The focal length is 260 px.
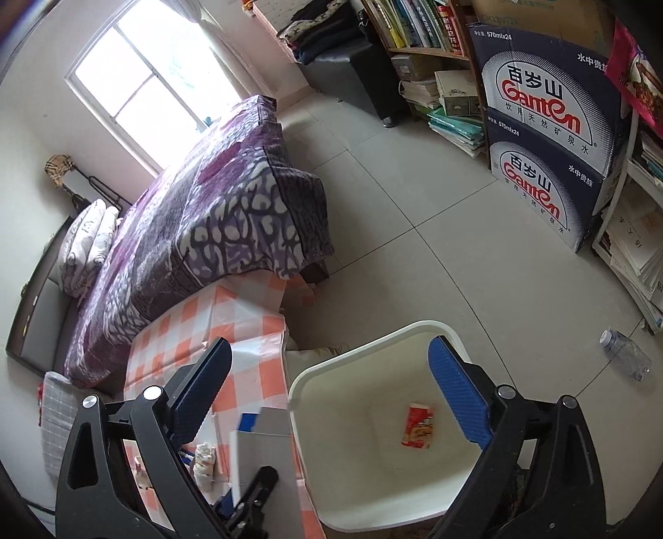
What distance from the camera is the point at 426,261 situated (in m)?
0.613

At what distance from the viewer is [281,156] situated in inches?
24.44

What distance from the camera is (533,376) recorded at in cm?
36.0

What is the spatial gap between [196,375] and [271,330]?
342mm

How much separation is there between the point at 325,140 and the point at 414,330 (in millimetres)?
1217

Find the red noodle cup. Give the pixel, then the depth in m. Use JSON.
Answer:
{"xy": [417, 426], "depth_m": 0.397}

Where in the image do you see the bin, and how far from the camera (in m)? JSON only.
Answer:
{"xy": [331, 365], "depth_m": 0.304}

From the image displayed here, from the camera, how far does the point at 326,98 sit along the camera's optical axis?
5.471 ft

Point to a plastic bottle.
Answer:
(625, 354)

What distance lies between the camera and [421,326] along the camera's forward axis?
275 millimetres

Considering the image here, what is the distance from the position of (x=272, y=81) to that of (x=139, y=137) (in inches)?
58.11

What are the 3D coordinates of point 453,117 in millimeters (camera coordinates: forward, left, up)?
(622, -377, 473)

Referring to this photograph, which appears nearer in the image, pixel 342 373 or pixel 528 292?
pixel 342 373

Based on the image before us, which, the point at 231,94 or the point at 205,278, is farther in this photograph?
the point at 231,94

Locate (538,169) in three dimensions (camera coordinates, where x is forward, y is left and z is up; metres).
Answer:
(0.413, -0.479, 0.236)

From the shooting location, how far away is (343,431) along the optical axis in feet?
1.169

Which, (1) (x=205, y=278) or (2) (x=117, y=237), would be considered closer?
(1) (x=205, y=278)

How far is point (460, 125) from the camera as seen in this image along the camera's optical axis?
0.606 metres

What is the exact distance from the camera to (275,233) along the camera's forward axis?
19.57 inches

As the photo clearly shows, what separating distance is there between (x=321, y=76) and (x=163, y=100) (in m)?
1.646
